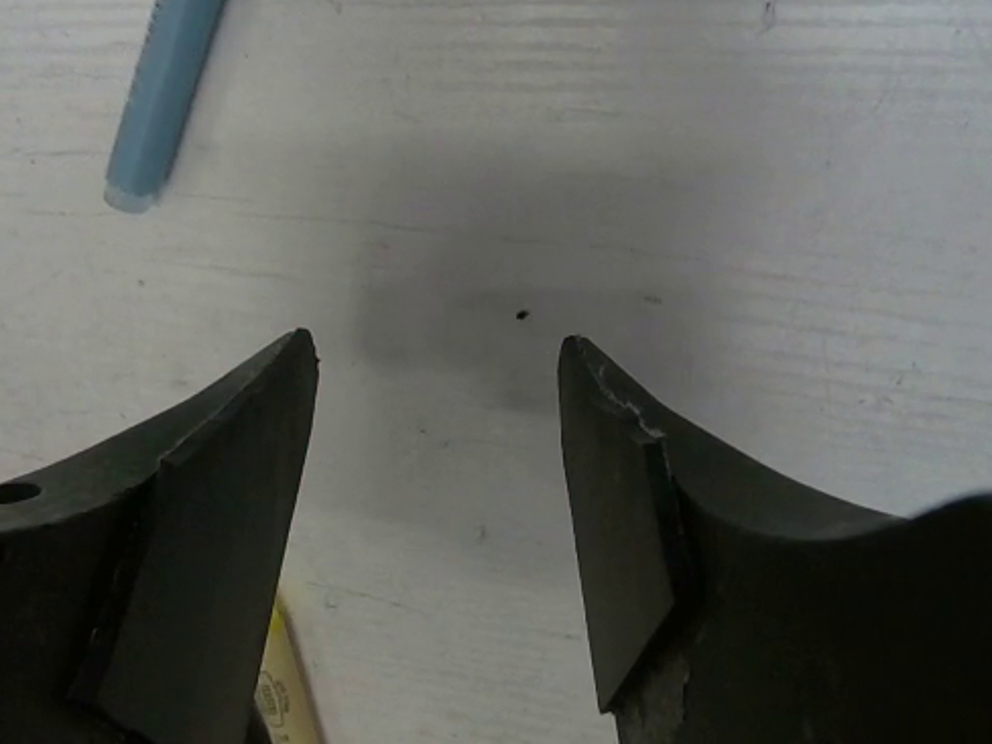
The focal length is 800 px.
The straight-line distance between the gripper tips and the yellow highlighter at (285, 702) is 0.116 m.
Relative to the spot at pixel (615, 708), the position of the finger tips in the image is higher.
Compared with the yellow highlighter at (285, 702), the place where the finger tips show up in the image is higher.
